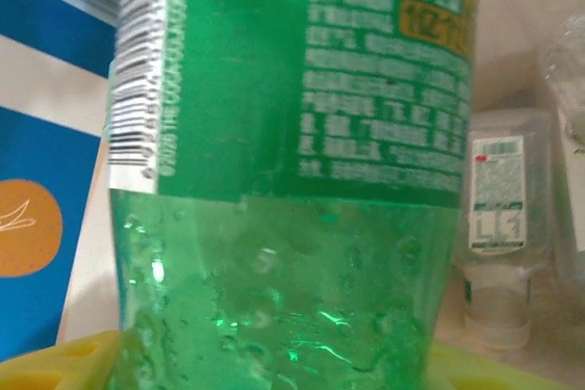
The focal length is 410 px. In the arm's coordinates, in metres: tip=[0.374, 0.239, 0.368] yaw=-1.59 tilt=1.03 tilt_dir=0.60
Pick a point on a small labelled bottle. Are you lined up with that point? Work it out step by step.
Small labelled bottle: pixel (497, 215)
Going straight down, the gripper lands at: (534, 341)
Gap right in the image ≈ 0.010 m, ignoring height (the point only appears left of the landing spot because of the viewpoint)
Gap up in the image ≈ 0.073 m
Image right, in the arm's axes = (cos(yaw), sin(yaw)) = (cos(-1.59), sin(-1.59)) = (-0.019, -1.000)
Image up, in the arm's axes = (-sin(yaw), cos(yaw)) = (1.000, -0.019)
Move = gap right × image right + gap up × image up = 0.010 × (-0.019, -1.000) + 0.073 × (1.000, -0.019) = (0.073, -0.011) m
New position = tip + move = (0.374, 0.239) + (0.073, -0.011) = (0.447, 0.228) m
Distance to move = √(0.073² + (-0.011)²) = 0.074 m
Lined up (within 0.02 m)? 0.074 ≥ 0.02, so no
